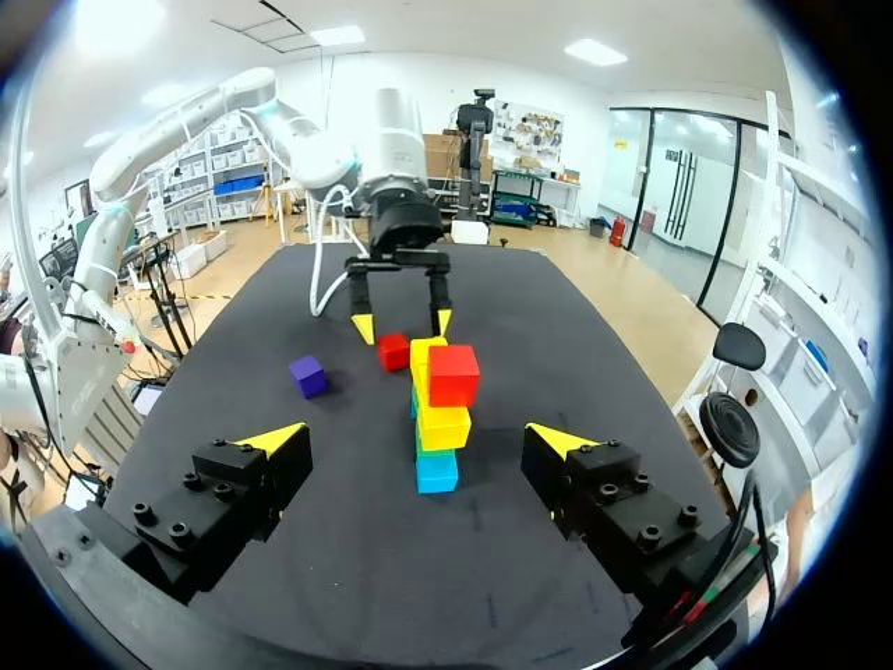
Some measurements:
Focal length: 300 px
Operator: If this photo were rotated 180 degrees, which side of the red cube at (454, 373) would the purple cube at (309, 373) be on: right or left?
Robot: right
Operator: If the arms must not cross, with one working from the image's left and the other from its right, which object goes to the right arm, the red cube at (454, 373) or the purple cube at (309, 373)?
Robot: the red cube
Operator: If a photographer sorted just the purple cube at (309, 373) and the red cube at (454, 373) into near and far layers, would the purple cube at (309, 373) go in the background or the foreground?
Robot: the background
